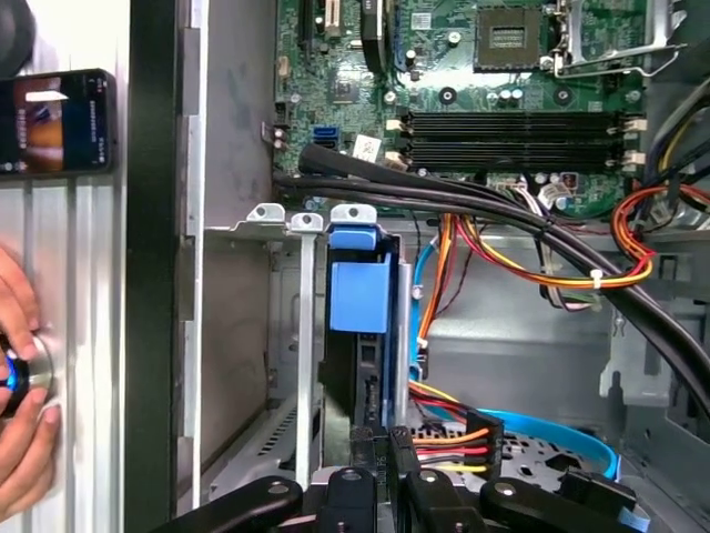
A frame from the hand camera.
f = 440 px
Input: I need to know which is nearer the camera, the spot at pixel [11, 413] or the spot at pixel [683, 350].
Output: I'd say the spot at pixel [683, 350].
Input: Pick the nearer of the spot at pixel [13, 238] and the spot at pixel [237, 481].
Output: The spot at pixel [237, 481] sits closer.
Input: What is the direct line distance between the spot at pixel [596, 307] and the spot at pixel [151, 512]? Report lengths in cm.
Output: approx 26.0 cm
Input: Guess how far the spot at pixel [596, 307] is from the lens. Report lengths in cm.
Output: 27.1 cm.
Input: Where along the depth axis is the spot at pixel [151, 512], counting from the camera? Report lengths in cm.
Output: Somewhere near 16.2 cm.
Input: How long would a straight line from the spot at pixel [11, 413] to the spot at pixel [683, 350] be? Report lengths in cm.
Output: Roughly 44.7 cm.
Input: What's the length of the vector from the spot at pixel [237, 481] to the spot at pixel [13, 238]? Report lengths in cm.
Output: Estimated: 31.0 cm.
